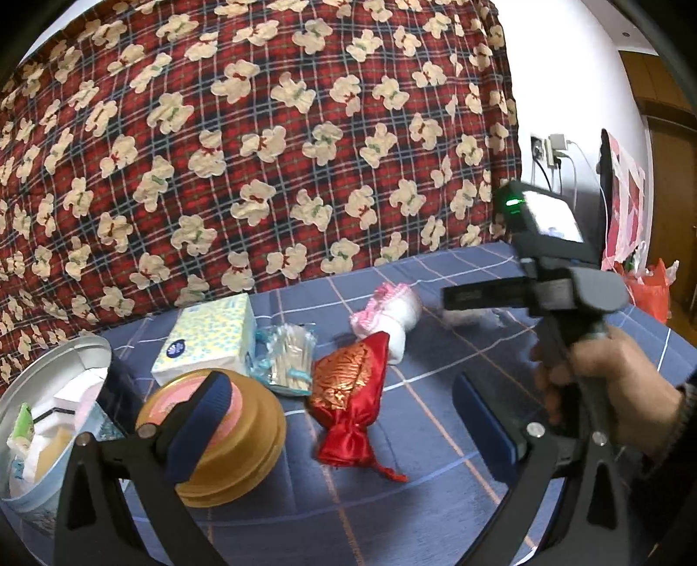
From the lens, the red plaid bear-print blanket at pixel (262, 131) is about 340 mm away.
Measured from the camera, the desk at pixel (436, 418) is 186 mm away.
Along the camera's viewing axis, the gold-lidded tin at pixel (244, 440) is 130 mm out.
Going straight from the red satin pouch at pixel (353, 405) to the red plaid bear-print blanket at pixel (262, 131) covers 394 mm.
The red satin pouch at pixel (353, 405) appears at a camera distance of 180 mm.
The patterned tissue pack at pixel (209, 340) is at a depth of 223 mm.
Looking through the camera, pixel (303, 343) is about 263 mm away.
